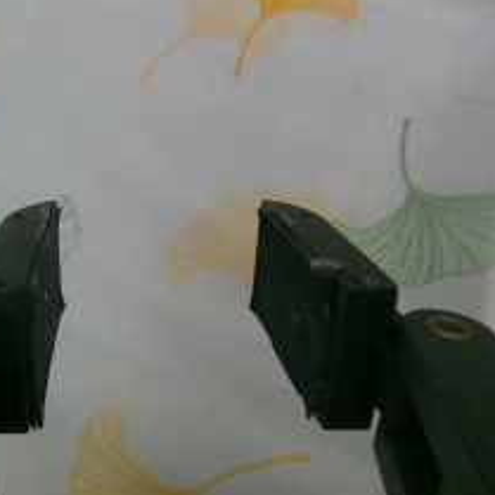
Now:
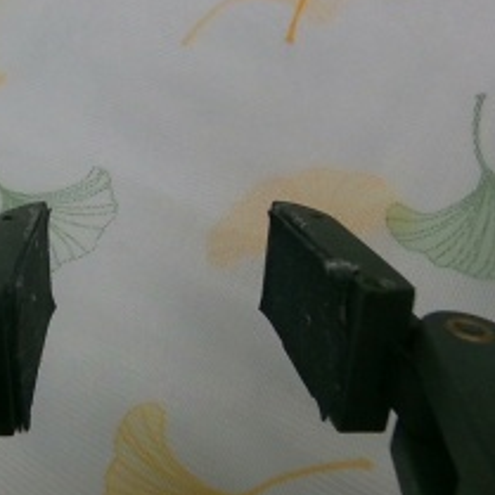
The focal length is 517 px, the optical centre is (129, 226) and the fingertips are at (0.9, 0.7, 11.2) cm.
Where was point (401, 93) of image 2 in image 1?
[337, 120]
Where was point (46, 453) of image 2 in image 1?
[15, 460]
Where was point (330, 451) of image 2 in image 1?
[272, 448]
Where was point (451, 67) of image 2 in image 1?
[380, 96]
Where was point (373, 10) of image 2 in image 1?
[310, 46]
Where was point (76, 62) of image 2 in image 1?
[43, 100]
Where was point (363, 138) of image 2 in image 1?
[303, 162]
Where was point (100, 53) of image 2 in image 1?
[65, 90]
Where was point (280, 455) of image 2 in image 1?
[228, 454]
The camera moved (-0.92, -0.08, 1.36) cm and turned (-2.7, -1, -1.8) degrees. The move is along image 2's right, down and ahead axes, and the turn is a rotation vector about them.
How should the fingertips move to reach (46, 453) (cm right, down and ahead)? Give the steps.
Same point in image 1: (15, 460)
Lens distortion: small
Without the rotation = (15, 460) rotated by (2.7, 1, 1.8) degrees = (20, 427)
Disparity in x = 20 − 46 = -26 px
Pixels from centre = 20 − 129 = -109 px
Depth = (focal length × move right − pixels from centre × move ahead) / disparity = (517 × (-0.92) − (-109) × 1.36) / (-26) = (-475.64 − (-148.24)) / (-26) = -327.4 / (-26) = 12.6 cm
Right of the camera = (x − centre x) × depth / focal length = (46 − 129) × 12.6 / 517 = -2.0 cm
Down from the camera = (y − centre y) × depth / focal length = (453 − 226) × 12.6 / 517 = 5.5 cm
Offset = (right, down, depth) − fingertips = (-2.0, 5.5, 12.6) − (0.9, 0.7, 11.2) = (-2.9, 4.8, 1.4) cm
Between the fingers? no
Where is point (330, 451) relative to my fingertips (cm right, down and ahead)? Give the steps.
Same point in image 1: (272, 448)
Lens distortion: small
Without the rotation = (272, 448) rotated by (2.7, 1, 1.8) degrees = (272, 425)
Disparity in x = 272 − 330 = -58 px
Pixels from centre = 272 − 129 = 143 px
Depth = (focal length × move right − pixels from centre × move ahead) / disparity = (517 × (-0.92) − 143 × 1.36) / (-58) = (-475.64 − 194.48) / (-58) = -670.12 / (-58) = 11.6 cm
Right of the camera = (x − centre x) × depth / focal length = (330 − 129) × 11.6 / 517 = 4.5 cm
Down from the camera = (y − centre y) × depth / focal length = (451 − 226) × 11.6 / 517 = 5.0 cm
Offset = (right, down, depth) − fingertips = (4.5, 5.0, 11.6) − (0.9, 0.7, 11.2) = (3.6, 4.3, 0.4) cm
Between the fingers? no
